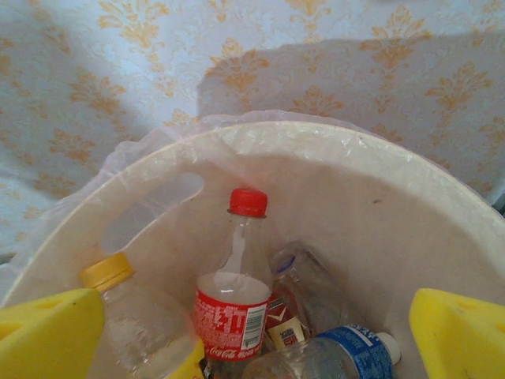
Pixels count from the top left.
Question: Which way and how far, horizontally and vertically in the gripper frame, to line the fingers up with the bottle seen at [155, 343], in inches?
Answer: Left by 2.6 in, down by 4.2 in

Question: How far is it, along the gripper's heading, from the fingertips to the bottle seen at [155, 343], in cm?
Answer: About 6.7 cm

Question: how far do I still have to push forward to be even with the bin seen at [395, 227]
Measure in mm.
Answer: About 112 mm

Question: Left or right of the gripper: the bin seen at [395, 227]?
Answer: Right

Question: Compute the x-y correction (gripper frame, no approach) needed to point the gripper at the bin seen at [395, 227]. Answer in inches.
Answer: Right by 3.8 in, down by 1.8 in

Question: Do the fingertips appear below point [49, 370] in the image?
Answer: No

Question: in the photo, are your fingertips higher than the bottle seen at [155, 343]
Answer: Yes

